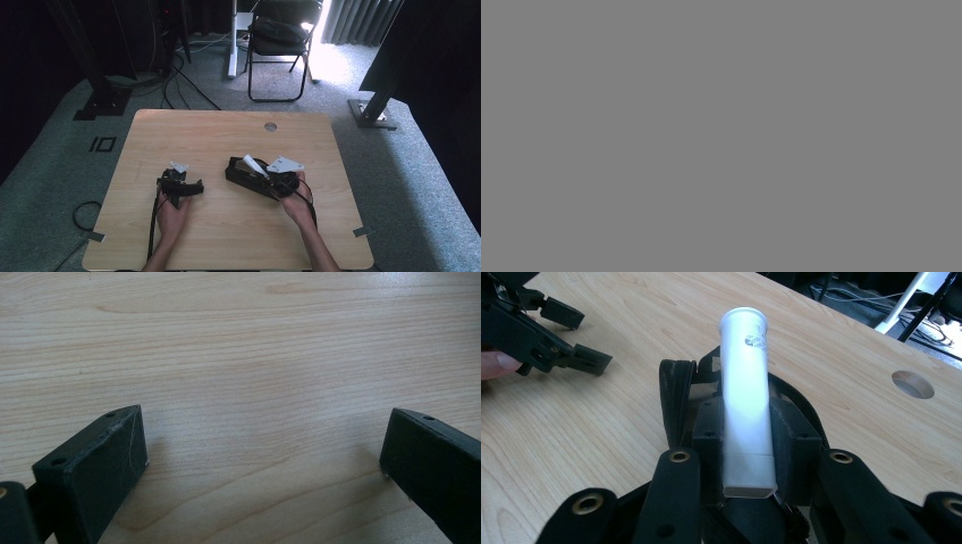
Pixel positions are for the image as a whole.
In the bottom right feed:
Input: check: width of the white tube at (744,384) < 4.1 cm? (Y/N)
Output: Y
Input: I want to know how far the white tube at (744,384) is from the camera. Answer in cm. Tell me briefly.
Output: Approximately 11.2 cm.
